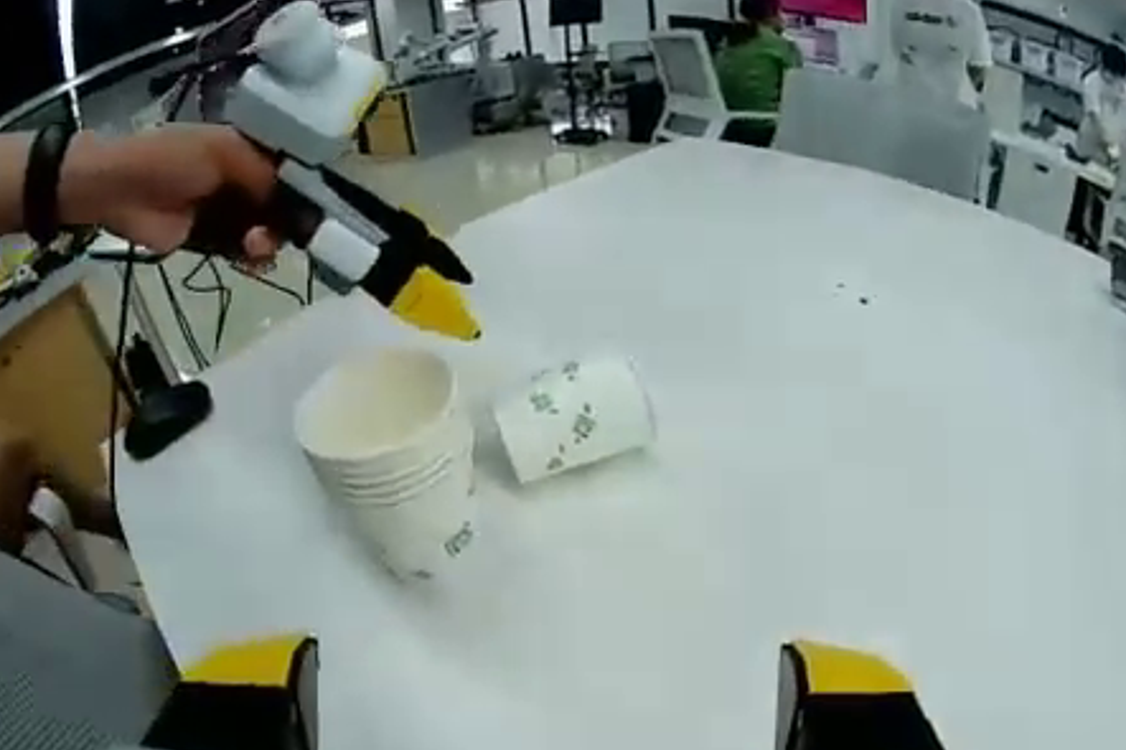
Operator: If you stood behind the lens, would the paper cup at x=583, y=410 be on your right compared to the dark computer mouse?
Robot: yes
Operator: Which direction, right or left as seen in the image, should the dark computer mouse be nudged to get it closer to the paper cup?
Robot: right
